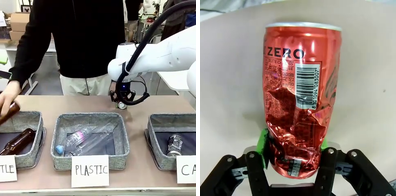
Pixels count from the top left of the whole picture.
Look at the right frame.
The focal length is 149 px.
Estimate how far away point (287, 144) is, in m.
0.110
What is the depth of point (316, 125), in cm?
10.1
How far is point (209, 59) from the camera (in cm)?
12.0
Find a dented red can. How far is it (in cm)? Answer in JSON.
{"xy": [300, 94], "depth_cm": 9.1}
